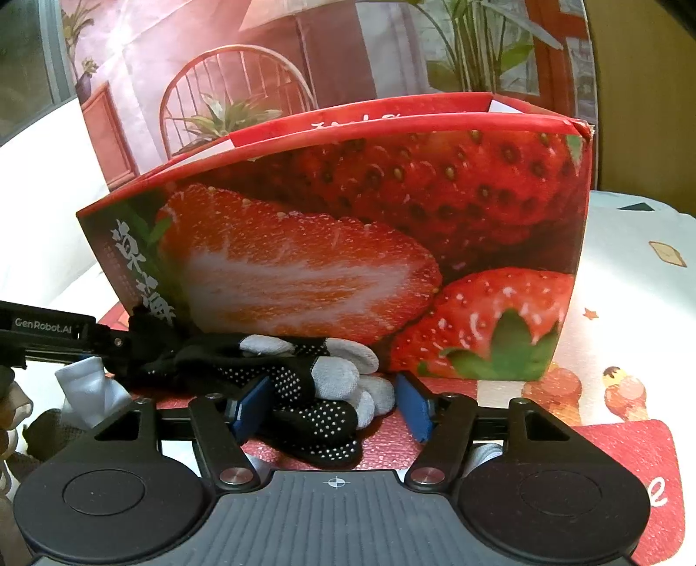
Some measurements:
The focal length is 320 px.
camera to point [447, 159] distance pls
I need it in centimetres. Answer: About 9.6 centimetres.
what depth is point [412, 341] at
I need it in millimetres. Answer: About 153 millimetres from the camera.
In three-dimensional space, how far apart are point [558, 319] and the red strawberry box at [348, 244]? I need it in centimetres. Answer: I'd say 9.8 centimetres.
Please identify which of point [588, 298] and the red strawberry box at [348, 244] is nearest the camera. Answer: The red strawberry box at [348, 244] is the nearer one.
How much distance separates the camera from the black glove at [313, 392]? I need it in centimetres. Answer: I'd estimate 13.5 centimetres.
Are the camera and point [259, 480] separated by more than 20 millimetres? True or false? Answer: True.
